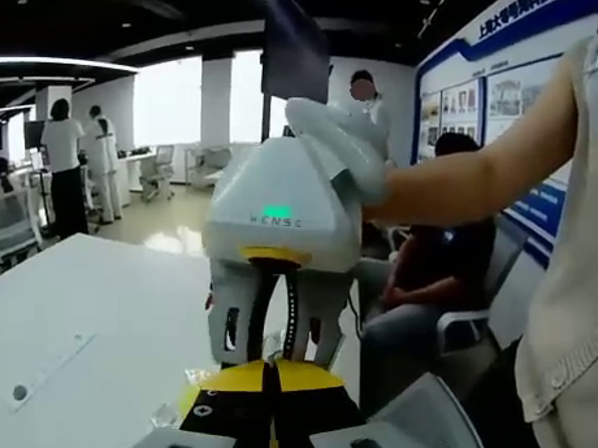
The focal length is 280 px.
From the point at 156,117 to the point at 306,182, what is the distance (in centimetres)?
577.8

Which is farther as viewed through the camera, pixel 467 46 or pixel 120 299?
pixel 467 46

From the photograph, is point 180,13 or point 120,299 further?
point 180,13

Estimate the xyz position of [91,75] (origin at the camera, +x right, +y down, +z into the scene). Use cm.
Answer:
(-455.2, -346.6, 422.7)

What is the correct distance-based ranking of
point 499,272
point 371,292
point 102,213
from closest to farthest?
1. point 499,272
2. point 371,292
3. point 102,213

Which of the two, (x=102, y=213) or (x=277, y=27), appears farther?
(x=102, y=213)

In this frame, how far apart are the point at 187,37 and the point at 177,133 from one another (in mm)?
1944

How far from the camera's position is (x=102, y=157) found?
2.696 metres

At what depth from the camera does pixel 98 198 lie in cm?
289.8

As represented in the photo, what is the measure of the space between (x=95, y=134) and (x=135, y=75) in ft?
9.531

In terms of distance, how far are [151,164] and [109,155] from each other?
4.427ft

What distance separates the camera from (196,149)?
4.622 metres

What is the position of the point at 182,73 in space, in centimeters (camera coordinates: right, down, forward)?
(-218.1, -298.2, 444.4)

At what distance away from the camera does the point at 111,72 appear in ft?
13.835

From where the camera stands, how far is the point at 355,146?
0.380ft

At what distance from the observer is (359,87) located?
80.10 inches

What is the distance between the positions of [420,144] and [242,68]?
334.2 centimetres

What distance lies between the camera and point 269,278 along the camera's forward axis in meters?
0.158

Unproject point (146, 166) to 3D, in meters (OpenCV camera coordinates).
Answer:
(-2.619, -1.022, 4.177)

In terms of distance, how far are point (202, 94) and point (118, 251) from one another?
15.189 ft

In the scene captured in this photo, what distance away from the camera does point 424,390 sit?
0.983 ft

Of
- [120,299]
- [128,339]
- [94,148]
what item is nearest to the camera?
[128,339]

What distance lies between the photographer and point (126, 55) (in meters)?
3.541
